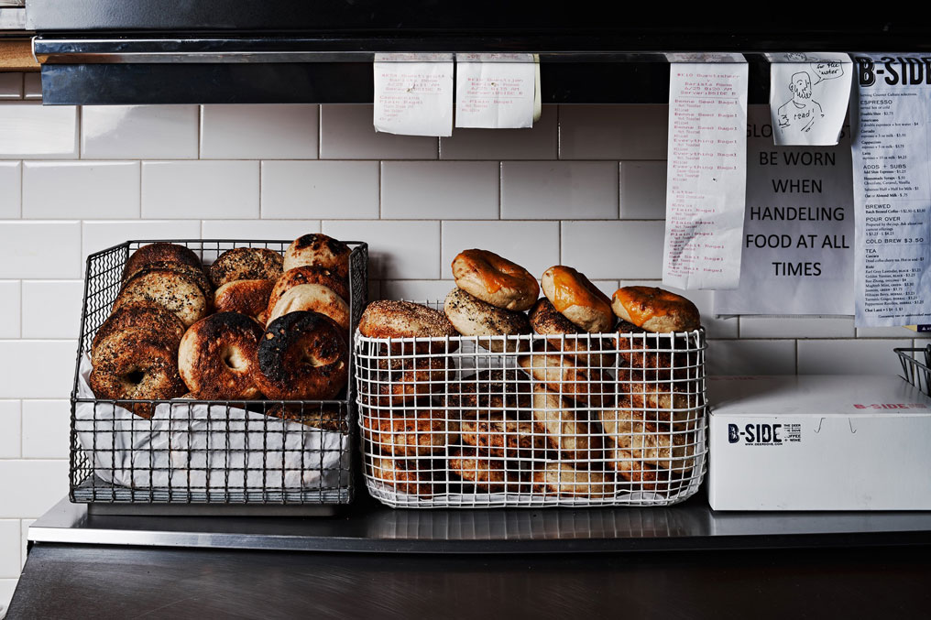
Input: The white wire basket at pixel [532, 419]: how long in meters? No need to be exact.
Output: roughly 0.4 m
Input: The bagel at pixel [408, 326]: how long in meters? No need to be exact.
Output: roughly 0.1 m
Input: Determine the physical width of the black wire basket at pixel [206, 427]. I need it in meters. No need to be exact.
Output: roughly 0.3 m
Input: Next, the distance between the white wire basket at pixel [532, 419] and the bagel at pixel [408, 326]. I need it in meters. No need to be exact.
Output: roughly 0.2 m
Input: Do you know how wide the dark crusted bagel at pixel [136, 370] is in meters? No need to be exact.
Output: roughly 0.1 m
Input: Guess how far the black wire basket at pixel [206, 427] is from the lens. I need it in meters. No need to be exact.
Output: roughly 1.3 m
